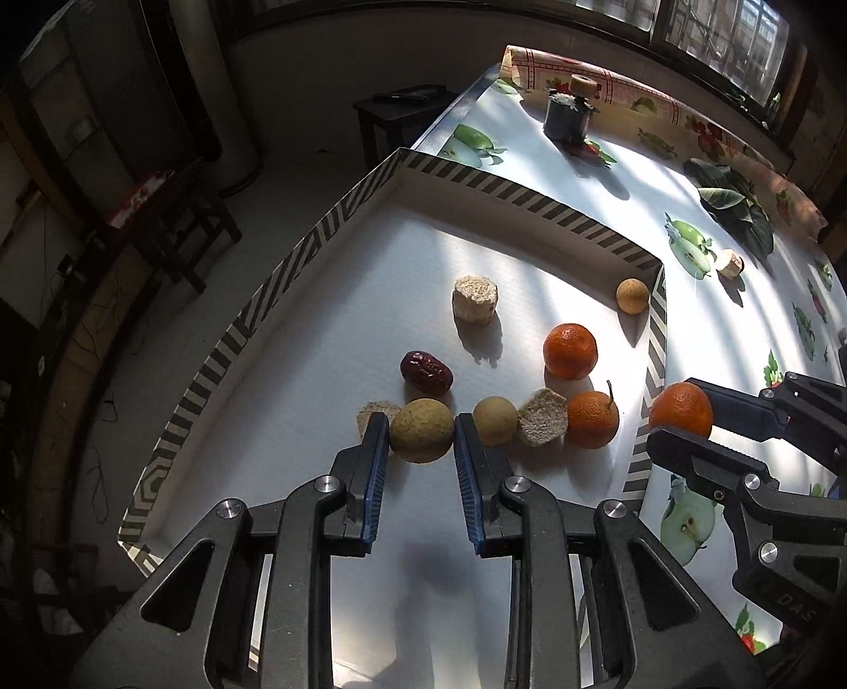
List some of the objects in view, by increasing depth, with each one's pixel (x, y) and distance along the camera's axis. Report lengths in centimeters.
1. dark red dried date: [421, 369], 16.7 cm
2. white box with striped rim: [471, 268], 21.7 cm
3. dark glass jar: [567, 121], 29.0 cm
4. dark wooden stool: [392, 116], 87.9 cm
5. dark wooden stool: [200, 206], 117.8 cm

